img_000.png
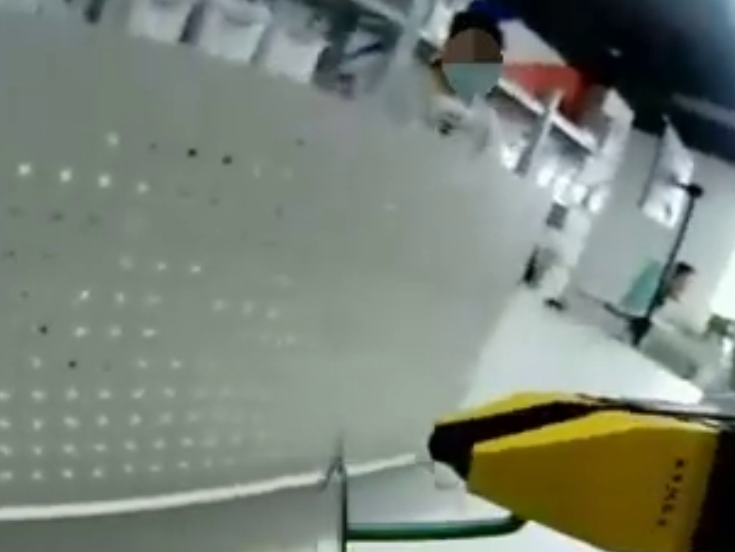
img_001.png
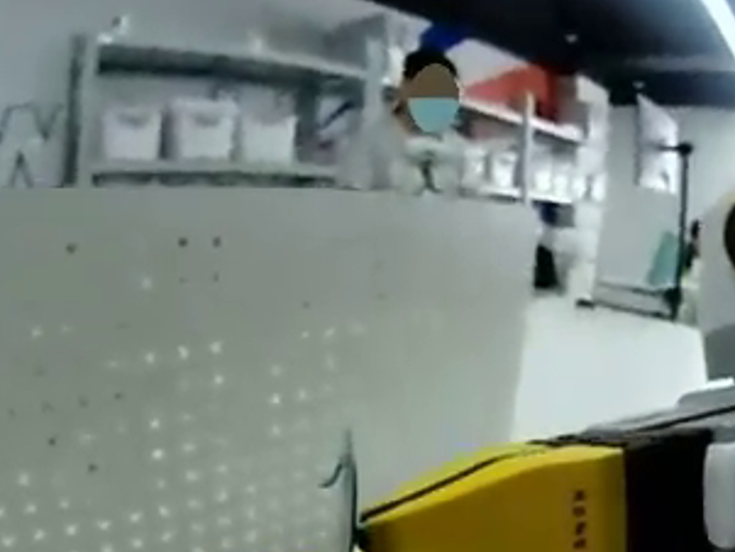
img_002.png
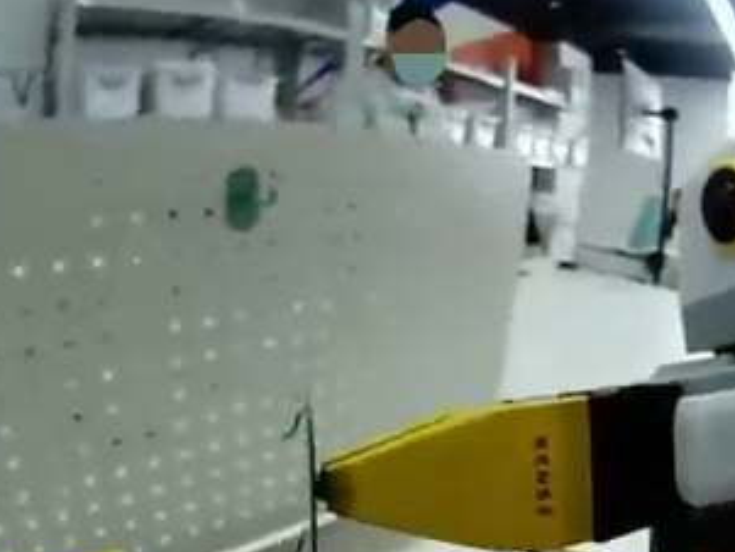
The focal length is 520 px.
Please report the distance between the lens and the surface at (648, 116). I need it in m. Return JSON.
{"estimate_m": 1.979}
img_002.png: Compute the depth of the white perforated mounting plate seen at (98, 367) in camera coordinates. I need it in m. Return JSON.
{"estimate_m": 0.305}
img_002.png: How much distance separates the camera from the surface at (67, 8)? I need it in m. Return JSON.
{"estimate_m": 1.673}
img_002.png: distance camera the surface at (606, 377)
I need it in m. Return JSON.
{"estimate_m": 0.912}
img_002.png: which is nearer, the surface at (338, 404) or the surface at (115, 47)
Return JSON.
{"estimate": "surface at (338, 404)"}
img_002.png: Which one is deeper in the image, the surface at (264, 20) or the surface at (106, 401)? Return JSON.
{"estimate": "surface at (264, 20)"}
